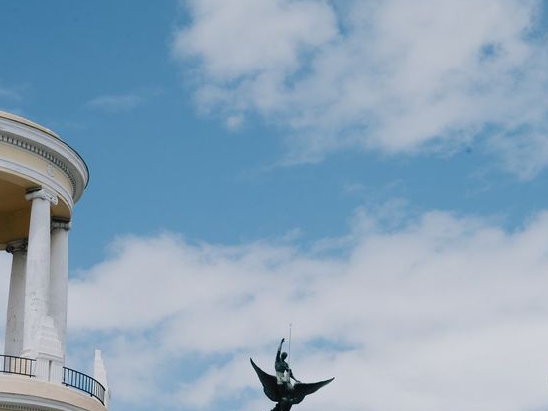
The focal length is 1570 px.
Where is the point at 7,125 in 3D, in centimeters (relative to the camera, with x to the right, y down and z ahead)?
(-908, -272, 5362)

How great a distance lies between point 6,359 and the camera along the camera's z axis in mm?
51626

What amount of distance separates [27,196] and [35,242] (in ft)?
6.79

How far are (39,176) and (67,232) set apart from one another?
296 centimetres

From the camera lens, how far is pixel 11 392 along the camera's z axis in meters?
50.2

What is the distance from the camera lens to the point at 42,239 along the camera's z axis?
53.7 m

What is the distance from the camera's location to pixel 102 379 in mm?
54464

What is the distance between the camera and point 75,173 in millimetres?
56370

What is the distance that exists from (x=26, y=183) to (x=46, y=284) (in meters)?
3.70

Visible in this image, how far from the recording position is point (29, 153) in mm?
54452

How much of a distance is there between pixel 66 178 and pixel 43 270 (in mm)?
4121

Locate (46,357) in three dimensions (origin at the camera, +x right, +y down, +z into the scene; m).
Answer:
(-7.51, 5.02, 51.80)

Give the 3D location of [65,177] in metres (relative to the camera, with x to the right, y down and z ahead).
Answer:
(-7.43, -1.01, 55.97)

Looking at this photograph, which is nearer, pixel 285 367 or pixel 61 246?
pixel 285 367

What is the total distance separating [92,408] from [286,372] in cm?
1376

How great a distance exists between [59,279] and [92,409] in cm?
558

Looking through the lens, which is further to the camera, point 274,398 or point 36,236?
point 36,236

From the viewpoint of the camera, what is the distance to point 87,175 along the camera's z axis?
188 ft

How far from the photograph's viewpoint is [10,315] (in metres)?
56.7

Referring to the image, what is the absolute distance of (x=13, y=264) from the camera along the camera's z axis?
190 ft

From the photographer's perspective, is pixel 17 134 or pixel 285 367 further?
pixel 17 134
